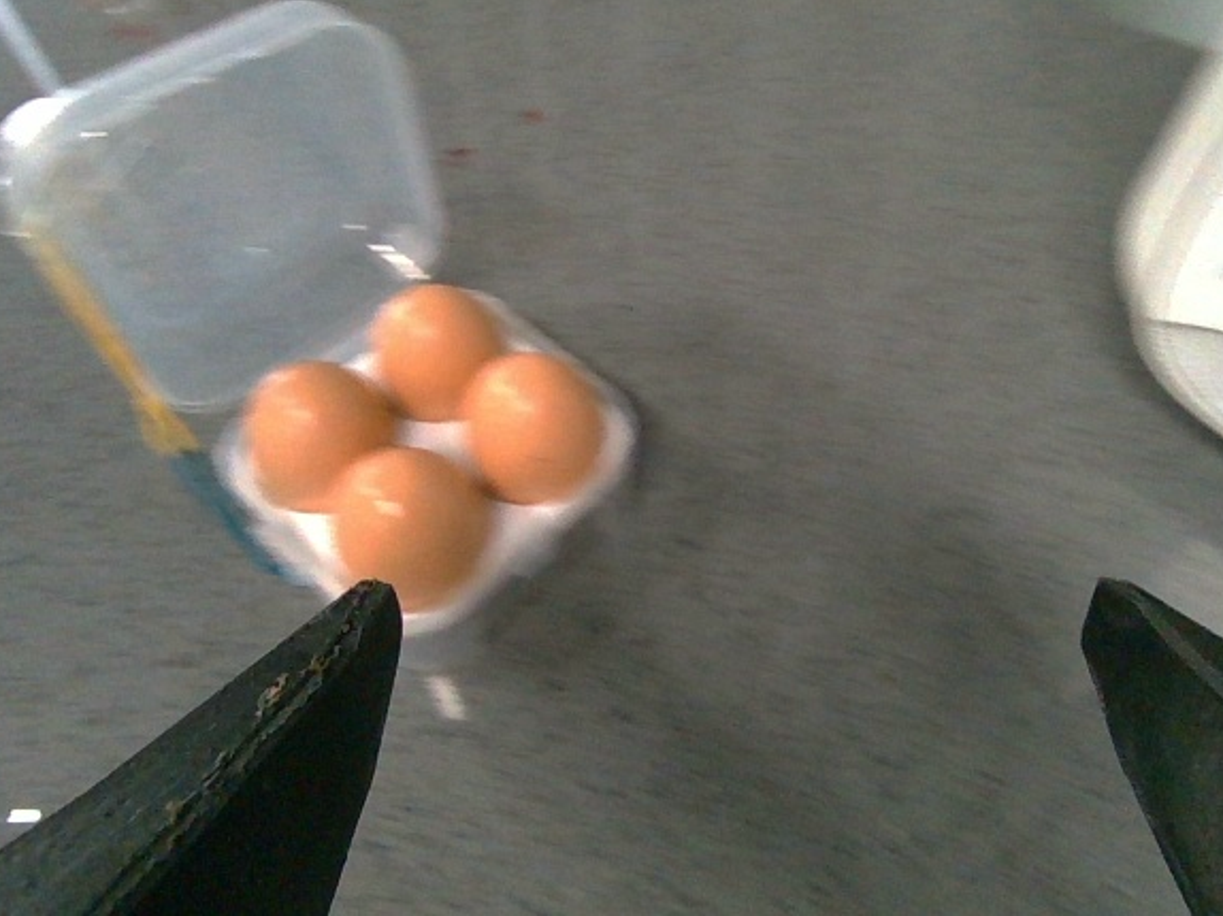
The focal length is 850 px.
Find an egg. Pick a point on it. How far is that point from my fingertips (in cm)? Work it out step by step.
Where the fingertips would meet: pixel (722, 605), depth: about 10.0 cm
Egg: pixel (316, 416), depth: about 23.8 cm
Ahead = object depth - fingertip depth = 23.8 - 10.0 = 13.8 cm
Right of the fingertips: about -10.3 cm
Down from the fingertips: about -2.2 cm
Total distance = sqrt(ahead^2 + right^2 + down^2) = sqrt(13.8^2 + (-10.3)^2 + (-2.2)^2) = 17.4 cm
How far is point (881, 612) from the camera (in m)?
0.250
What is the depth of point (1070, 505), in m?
0.269
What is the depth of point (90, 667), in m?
0.250
